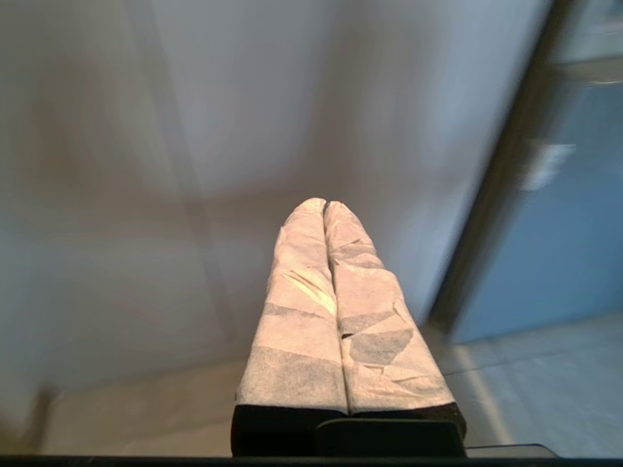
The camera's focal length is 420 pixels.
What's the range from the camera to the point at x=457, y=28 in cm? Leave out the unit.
59.2
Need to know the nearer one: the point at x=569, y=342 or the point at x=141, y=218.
point at x=141, y=218
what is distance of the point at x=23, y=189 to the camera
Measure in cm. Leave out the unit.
59.9
